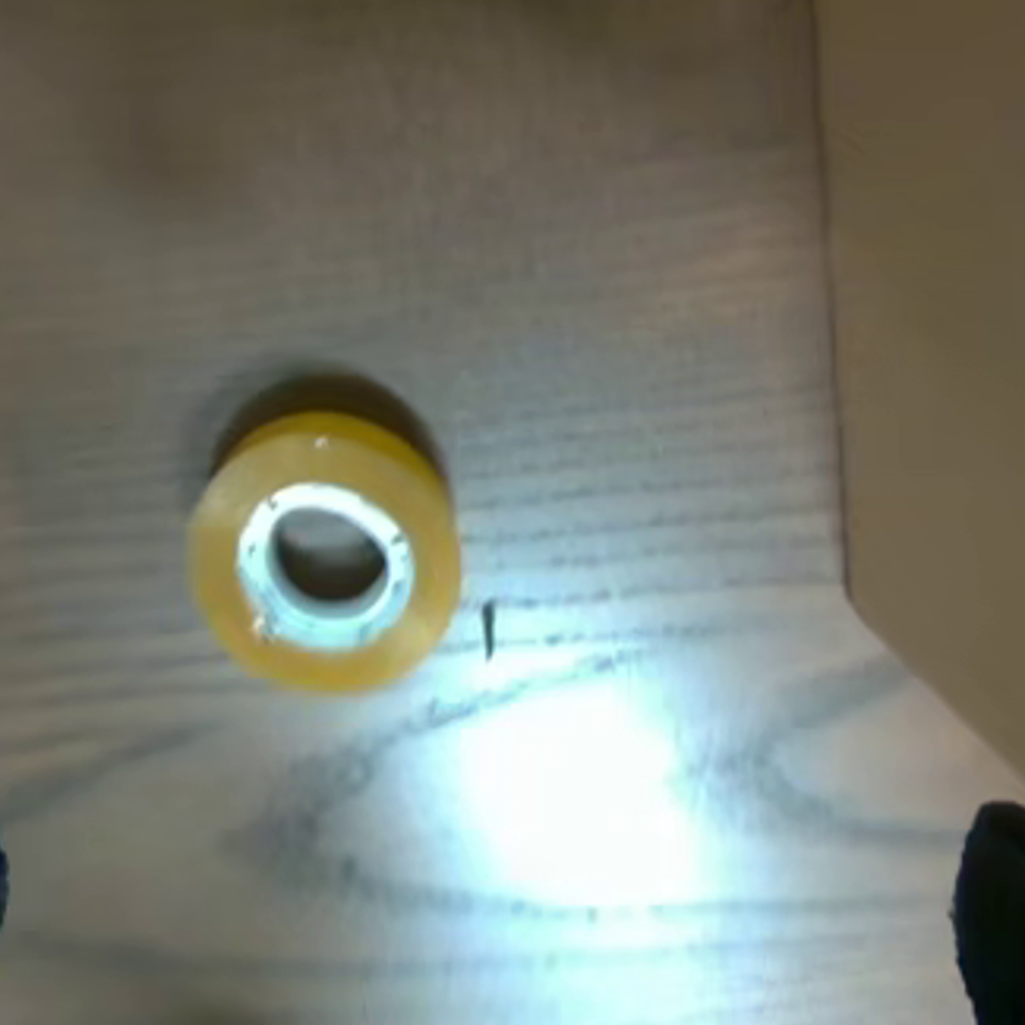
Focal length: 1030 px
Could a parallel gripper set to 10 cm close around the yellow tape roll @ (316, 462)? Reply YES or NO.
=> YES
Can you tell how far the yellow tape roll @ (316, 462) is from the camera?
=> about 20 cm
